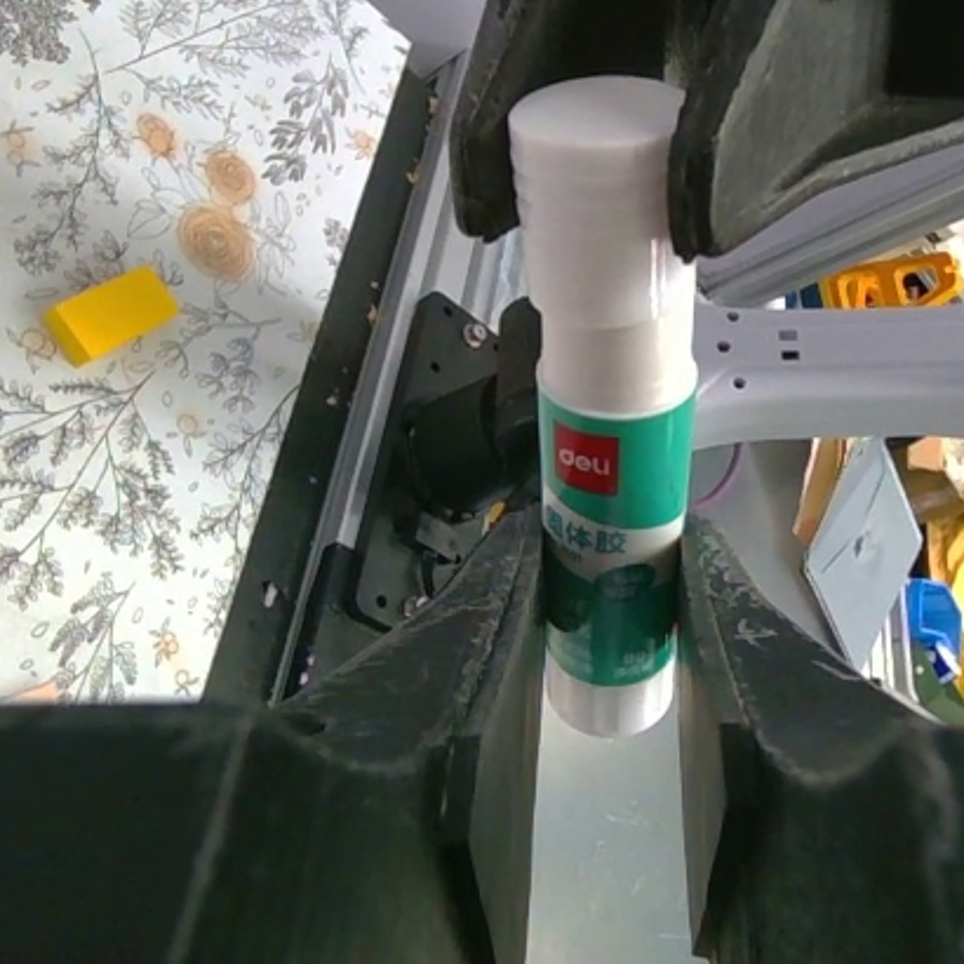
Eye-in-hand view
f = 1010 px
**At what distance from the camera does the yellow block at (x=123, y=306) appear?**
Around 42.1 cm

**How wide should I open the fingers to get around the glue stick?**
Around 1.8 cm

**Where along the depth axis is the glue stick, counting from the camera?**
Around 10.0 cm

